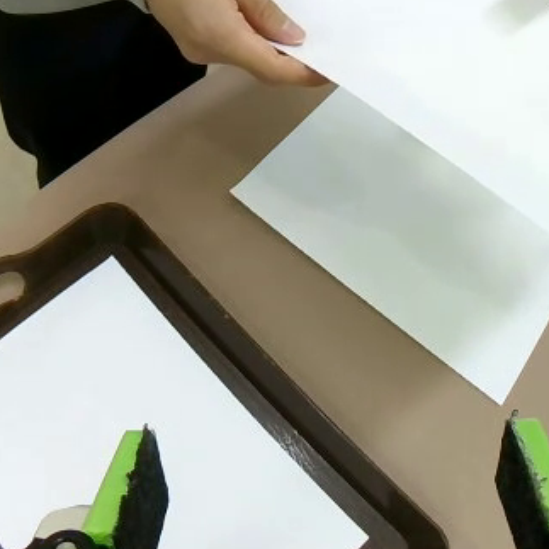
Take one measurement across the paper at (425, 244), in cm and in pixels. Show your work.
Physical size ≈ 29.6 cm
Edge pixels: (285, 138), (541, 333)
Size in the image = √((541 - 285)² + (333 - 138)²) = 322 px
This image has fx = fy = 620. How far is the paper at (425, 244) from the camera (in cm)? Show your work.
Depth = focal length × physical size / size in the image = 620 × 29.6 / 322 = 57.0 cm
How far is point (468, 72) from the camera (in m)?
0.395
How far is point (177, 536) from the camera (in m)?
0.402
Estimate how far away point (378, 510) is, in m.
0.437
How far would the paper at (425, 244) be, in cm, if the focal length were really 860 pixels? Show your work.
Depth = focal length × physical size / size in the image = 860 × 29.6 / 322 = 79.1 cm
